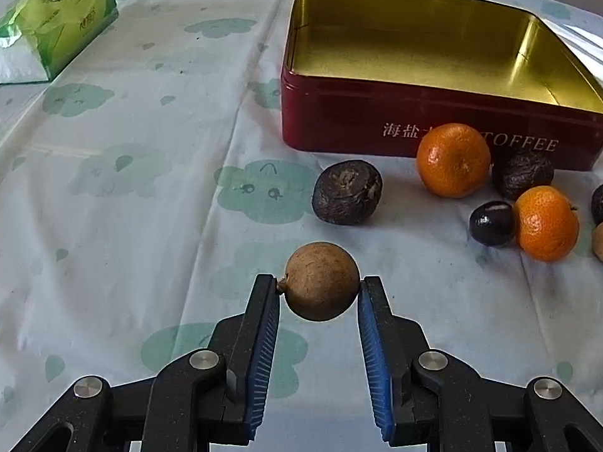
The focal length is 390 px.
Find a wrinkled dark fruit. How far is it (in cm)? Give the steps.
Pixel: (347, 193)
Edges: (314, 185), (380, 199)
Apparent size = sqrt((380 - 314)**2 + (199 - 185)**2) = 67 px
True size ~ 3.3 cm
Depth = focal length * true size / apparent size = 390 * 3.3 / 67 = 19.2 cm
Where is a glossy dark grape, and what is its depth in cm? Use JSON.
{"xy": [492, 224], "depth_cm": 17.8}
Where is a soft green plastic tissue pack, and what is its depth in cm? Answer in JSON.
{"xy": [54, 28], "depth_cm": 26.7}
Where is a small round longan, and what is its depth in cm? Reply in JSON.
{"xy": [322, 280], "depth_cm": 11.2}
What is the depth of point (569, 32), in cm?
42.7
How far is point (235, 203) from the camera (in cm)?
20.3
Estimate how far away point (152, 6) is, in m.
0.38
